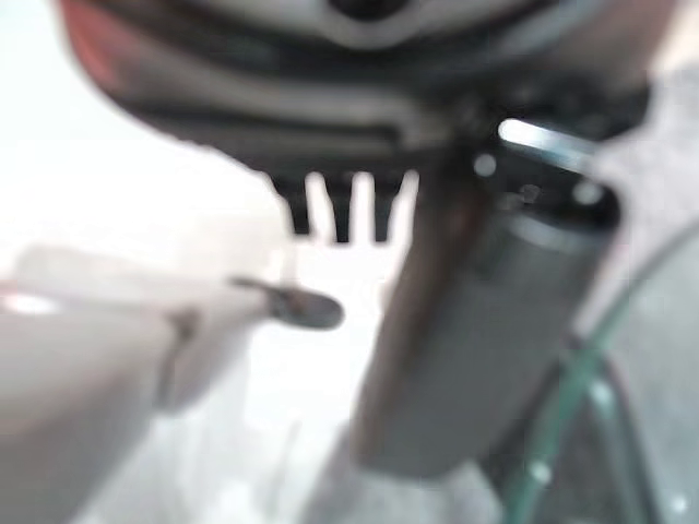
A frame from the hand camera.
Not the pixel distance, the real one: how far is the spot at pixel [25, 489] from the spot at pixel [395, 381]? That's roughly 10.1 centimeters.
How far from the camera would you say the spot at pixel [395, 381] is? The spot at pixel [395, 381] sits about 7.8 centimeters away.
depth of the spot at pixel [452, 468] That's 8.6 centimeters.
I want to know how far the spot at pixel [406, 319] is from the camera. Approximately 7.1 centimeters.
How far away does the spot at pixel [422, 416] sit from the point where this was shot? 8.1 centimeters, roughly.
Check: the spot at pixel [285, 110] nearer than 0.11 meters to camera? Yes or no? yes
